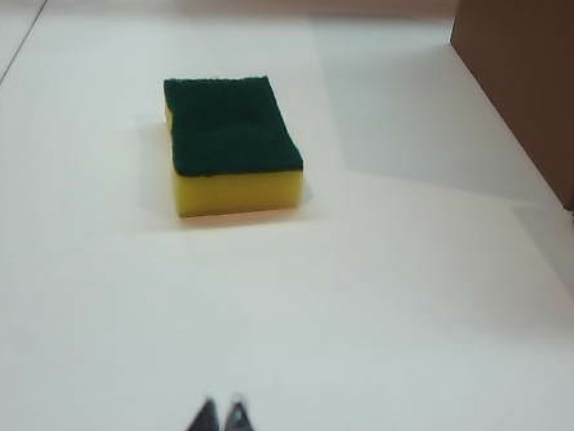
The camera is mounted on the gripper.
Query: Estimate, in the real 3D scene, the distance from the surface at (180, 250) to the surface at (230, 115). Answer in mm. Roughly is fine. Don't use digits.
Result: Ninety-seven millimetres.
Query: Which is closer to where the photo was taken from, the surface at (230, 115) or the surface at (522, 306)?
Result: The surface at (522, 306).
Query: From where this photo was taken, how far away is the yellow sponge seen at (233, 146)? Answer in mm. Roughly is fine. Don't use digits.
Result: Three hundred nineteen millimetres.
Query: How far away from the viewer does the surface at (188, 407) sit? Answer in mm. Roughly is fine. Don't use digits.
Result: Two hundred thirty millimetres.
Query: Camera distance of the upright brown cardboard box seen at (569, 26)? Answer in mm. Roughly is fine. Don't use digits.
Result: Three hundred thirty millimetres.
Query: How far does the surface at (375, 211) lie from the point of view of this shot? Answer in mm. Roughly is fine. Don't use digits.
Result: Three hundred twenty-eight millimetres.
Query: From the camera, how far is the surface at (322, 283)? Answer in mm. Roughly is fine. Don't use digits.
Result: Two hundred eighty-four millimetres.
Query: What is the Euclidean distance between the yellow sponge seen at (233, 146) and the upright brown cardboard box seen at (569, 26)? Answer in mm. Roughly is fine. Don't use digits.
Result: Two hundred three millimetres.
